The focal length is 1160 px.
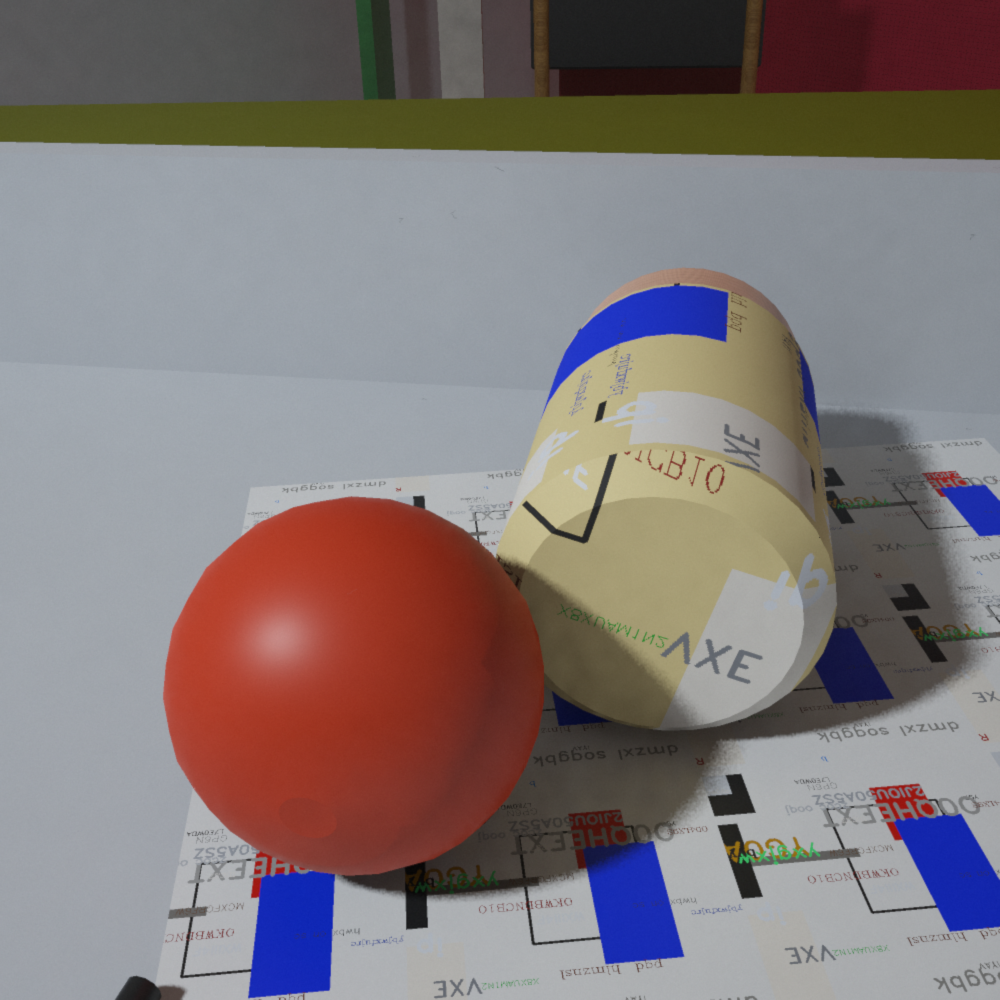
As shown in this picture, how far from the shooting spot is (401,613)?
0.173 metres

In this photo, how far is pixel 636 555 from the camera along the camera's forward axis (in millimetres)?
206

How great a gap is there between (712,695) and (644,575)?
29 millimetres

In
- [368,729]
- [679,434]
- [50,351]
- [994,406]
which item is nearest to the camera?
[368,729]

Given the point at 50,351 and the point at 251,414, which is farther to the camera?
the point at 50,351

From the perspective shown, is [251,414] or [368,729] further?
[251,414]

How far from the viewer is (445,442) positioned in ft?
1.126

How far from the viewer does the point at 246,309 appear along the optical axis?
0.377m

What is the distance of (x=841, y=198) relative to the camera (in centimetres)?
32.5

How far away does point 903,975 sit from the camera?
0.183 meters

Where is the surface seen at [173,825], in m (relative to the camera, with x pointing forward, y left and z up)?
(0.215, 0.060, -0.060)

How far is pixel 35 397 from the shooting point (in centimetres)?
37.8

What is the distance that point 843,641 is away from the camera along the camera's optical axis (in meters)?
0.257

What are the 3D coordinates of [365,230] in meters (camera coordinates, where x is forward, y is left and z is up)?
(0.356, 0.041, 0.082)

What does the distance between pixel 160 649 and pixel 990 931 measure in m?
0.176

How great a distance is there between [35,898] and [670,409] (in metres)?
0.142

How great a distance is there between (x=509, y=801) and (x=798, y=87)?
352.7cm

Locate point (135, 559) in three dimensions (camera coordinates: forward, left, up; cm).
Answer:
(29.3, 9.2, -1.5)

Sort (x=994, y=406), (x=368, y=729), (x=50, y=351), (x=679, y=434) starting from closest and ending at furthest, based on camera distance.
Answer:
(x=368, y=729) < (x=679, y=434) < (x=994, y=406) < (x=50, y=351)

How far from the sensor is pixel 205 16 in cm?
303.7

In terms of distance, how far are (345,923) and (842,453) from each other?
7.93 inches

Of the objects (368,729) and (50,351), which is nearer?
(368,729)

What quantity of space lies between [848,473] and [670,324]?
0.097 meters
